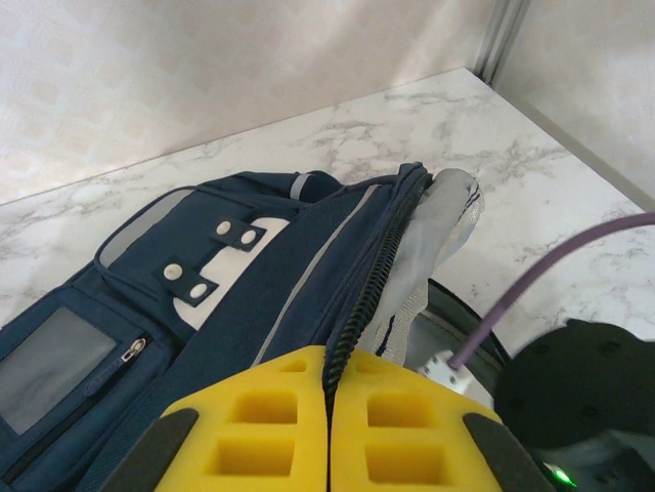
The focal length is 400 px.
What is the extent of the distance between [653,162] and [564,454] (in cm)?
54.3

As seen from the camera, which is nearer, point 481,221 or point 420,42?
point 481,221

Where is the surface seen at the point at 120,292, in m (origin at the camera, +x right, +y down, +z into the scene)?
(-0.181, 0.043, 0.350)

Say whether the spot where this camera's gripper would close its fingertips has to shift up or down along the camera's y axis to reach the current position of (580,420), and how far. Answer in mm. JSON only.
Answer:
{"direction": "down", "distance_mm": 28}

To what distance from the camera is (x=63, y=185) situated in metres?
0.494

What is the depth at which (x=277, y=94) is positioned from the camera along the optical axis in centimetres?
54.3

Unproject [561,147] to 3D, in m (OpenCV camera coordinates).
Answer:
(0.335, -0.138, 0.565)

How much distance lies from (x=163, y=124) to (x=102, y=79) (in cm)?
8.7

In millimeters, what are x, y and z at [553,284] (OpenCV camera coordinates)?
(247, 44, 432)

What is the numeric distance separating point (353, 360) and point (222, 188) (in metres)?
0.377

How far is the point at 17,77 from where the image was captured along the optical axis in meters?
0.383

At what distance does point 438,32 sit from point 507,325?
0.442 metres

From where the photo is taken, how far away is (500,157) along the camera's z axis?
54.8cm

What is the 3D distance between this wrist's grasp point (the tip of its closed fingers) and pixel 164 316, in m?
0.277

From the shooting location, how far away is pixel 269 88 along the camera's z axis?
0.530 meters

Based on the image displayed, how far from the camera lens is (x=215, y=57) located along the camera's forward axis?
1.516ft

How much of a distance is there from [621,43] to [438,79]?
0.800 ft

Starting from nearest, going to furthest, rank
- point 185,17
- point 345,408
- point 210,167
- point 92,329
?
point 345,408
point 92,329
point 185,17
point 210,167

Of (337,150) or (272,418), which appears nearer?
(272,418)

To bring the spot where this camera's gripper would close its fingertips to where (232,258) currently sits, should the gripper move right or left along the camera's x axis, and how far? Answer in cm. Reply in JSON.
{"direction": "left", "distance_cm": 8.5}

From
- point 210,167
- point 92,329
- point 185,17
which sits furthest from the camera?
point 210,167

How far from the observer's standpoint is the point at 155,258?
36.8 cm

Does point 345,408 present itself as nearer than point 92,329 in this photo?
Yes

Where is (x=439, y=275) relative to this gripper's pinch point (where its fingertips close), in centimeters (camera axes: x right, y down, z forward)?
(12.2, 0.4, 33.8)

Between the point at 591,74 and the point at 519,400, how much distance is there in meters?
0.565

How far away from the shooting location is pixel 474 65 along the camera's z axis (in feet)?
2.242

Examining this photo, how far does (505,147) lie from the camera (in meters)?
0.561
